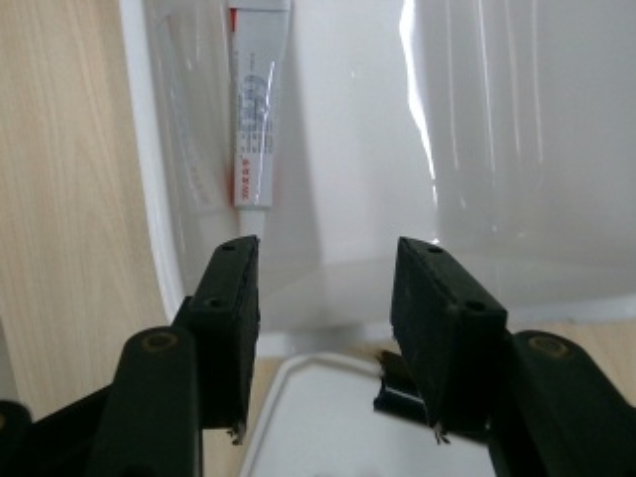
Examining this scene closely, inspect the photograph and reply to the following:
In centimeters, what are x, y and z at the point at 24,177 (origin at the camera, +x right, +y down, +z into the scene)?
(-17.6, -3.6, 24.5)

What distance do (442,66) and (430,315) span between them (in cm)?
21.8

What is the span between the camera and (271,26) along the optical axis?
0.250 meters

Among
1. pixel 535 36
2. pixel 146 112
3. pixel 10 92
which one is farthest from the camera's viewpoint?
pixel 535 36

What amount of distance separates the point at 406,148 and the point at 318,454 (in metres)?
0.185

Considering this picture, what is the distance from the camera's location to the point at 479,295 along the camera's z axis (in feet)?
0.258

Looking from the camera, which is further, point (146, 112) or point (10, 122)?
point (10, 122)

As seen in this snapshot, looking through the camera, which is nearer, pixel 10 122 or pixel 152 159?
pixel 152 159

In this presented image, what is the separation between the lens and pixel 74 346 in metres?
0.254

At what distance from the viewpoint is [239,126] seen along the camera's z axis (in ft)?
0.817

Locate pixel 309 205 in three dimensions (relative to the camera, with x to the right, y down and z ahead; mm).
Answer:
(-6, -20, 259)

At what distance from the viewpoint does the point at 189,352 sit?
6.4 cm

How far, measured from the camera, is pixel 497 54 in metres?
0.262

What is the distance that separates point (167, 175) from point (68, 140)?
0.176m

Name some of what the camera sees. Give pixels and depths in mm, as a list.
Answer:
- tube [255,120]: 250 mm

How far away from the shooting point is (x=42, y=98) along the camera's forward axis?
0.797 feet

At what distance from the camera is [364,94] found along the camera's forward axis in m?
0.258

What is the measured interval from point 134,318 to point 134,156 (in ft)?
0.325
